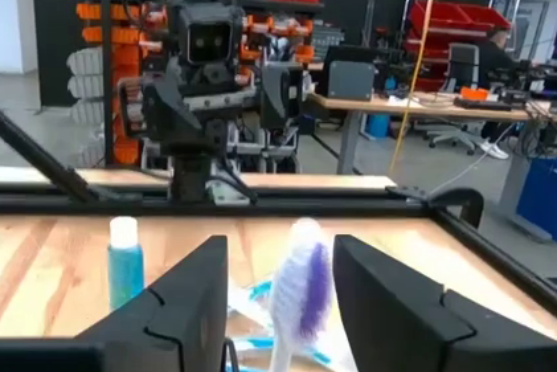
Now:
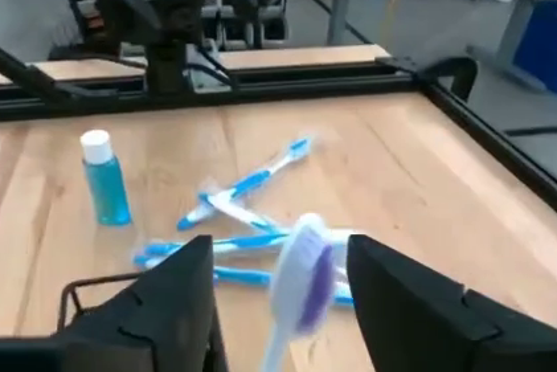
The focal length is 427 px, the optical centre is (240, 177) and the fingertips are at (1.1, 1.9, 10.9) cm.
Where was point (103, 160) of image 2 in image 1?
[129, 246]
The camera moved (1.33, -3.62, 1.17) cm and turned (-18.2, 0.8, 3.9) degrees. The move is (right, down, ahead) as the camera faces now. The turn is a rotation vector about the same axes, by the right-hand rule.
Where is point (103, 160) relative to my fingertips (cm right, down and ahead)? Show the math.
Match in image 1: (129, 246)
Lens distortion: small
Without the rotation = (129, 246) rotated by (18.2, -0.8, -3.9) degrees = (123, 117)
Parallax in y = 117 - 160 = -43 px
Pixels from centre = 117 - 177 = -60 px
Depth = (focal length * move down - pixels from centre * move ahead) / parallax = (427 * (-3.62) - (-60) * 1.17) / (-43) = (-1545.74 - (-70.2)) / (-43) = -1475.54 / (-43) = 34.3 cm
Right of the camera = (x - centre x) * depth / focal length = (103 - 240) * 34.3 / 427 = -11.0 cm
Down from the camera = (y - centre y) * depth / focal length = (160 - 177) * 34.3 / 427 = -1.4 cm
From the fingertips = (right, down, depth) - fingertips = (-11.0, -1.4, 34.3) - (1.1, 1.9, 10.9) = (-12.1, -3.3, 23.4) cm
Between the fingers? no
